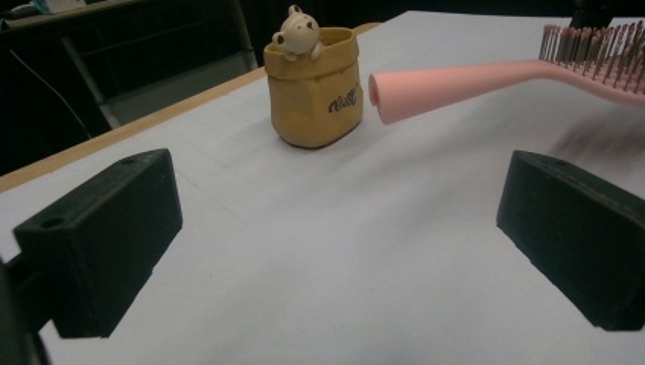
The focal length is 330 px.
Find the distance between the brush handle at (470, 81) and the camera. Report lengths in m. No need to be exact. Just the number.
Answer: 0.19
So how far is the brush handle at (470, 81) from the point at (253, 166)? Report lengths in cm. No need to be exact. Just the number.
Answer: 17
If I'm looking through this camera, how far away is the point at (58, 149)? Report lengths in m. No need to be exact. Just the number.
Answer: 1.37
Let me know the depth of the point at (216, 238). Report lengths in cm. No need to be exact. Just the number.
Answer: 21
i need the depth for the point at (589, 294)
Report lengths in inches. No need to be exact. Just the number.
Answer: 3
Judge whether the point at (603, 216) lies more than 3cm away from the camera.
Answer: yes
